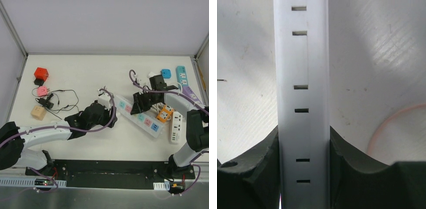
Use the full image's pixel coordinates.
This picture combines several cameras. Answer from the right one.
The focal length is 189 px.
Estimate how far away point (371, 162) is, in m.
0.075
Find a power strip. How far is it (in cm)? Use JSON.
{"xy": [302, 65], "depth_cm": 8.3}
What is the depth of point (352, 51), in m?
0.171
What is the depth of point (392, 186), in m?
0.040
